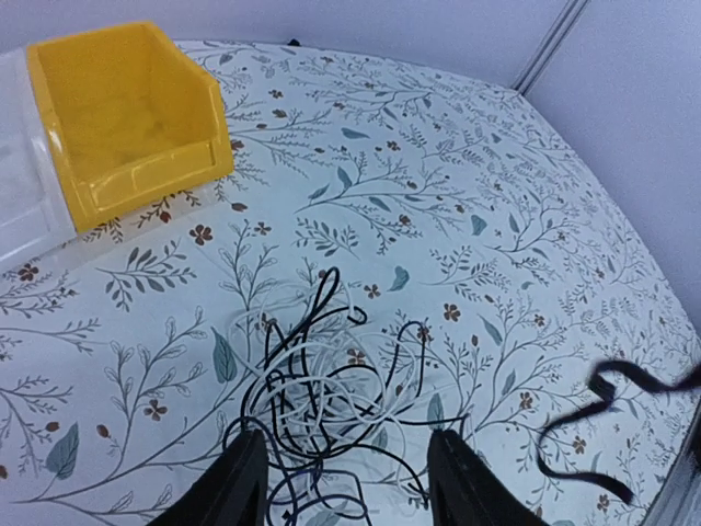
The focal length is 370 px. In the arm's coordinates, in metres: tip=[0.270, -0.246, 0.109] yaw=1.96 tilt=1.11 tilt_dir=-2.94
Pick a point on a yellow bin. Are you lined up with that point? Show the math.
Yellow bin: at (133, 112)
Going straight down, the gripper lands at: (276, 468)
Error right in the picture ~ -0.171 m
Error up in the picture ~ 0.267 m
Picture right, in the arm's axes = (cos(yaw), sin(yaw)) = (cos(1.96), sin(1.96)) = (-0.379, 0.925)
Picture up, in the arm's axes = (-sin(yaw), cos(yaw)) = (-0.925, -0.379)
Move = error right * picture right + error up * picture up = -0.171 * (-0.379, 0.925) + 0.267 * (-0.925, -0.379) = (-0.182, -0.259) m
Goal = tip + move = (0.270, -0.246) + (-0.182, -0.259) = (0.088, -0.505) m
Length of the move = sqrt((-0.182)**2 + (-0.259)**2) = 0.317 m
Lined up (within 0.02 m)? 0.317 >= 0.02, so no
